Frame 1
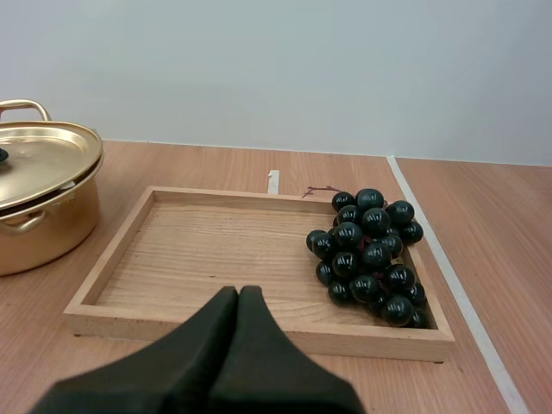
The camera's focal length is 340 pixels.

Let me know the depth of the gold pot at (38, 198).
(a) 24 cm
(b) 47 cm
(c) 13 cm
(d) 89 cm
a
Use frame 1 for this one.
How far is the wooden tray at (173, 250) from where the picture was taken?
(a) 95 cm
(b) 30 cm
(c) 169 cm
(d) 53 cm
b
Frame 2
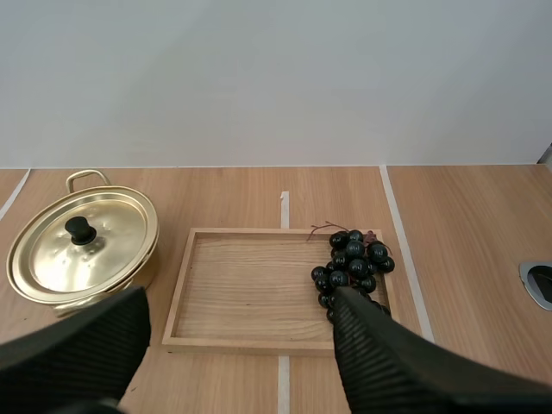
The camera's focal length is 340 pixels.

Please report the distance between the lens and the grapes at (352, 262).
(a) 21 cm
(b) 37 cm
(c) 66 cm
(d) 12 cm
b
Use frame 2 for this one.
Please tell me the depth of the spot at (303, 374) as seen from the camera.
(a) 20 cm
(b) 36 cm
b
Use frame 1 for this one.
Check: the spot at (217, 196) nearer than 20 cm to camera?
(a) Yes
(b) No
b
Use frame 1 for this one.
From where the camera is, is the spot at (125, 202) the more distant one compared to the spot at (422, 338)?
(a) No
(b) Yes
b
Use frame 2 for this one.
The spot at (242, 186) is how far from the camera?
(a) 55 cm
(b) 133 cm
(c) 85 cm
a
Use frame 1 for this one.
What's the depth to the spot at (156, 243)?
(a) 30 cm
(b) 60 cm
a
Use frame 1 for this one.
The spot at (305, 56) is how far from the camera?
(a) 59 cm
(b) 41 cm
b
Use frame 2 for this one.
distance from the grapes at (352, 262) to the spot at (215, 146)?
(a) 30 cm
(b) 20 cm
a
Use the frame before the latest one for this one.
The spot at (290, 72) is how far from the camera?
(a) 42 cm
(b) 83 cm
a
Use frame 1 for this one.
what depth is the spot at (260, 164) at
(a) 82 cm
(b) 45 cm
b
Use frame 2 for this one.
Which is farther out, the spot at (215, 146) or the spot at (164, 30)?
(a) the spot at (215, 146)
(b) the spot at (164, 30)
a
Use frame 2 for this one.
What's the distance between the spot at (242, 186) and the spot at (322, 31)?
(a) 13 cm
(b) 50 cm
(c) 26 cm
c
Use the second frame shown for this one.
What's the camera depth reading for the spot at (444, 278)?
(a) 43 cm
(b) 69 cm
a
